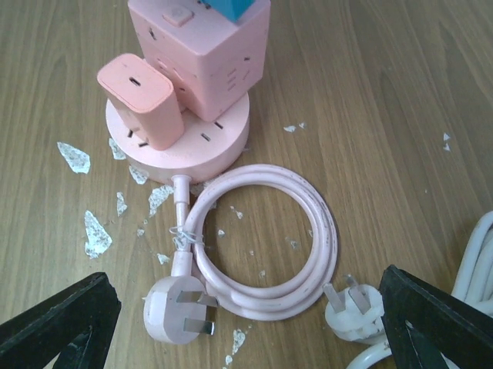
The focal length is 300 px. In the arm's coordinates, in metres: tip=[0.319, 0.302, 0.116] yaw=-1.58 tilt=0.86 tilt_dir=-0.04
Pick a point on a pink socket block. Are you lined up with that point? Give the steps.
Pink socket block: pixel (142, 96)
Where the gripper would land, going straight down: (245, 299)
Gap right in the picture ≈ -0.055 m
Gap up in the picture ≈ 0.101 m
Picture right, in the arm's axes = (cos(yaw), sin(yaw)) = (cos(-1.58), sin(-1.58)) = (-0.009, -1.000)
Picture up, in the arm's axes = (-sin(yaw), cos(yaw)) = (1.000, -0.009)
Move = gap right × picture right + gap up × picture up = -0.055 × (-0.009, -1.000) + 0.101 × (1.000, -0.009) = (0.101, 0.054) m
Goal = tip + move = (0.319, 0.302) + (0.101, 0.054) = (0.420, 0.356) m
Distance to move = √(0.101² + 0.054²) = 0.115 m
Lined up (within 0.02 m)? 0.115 ≥ 0.02, so no
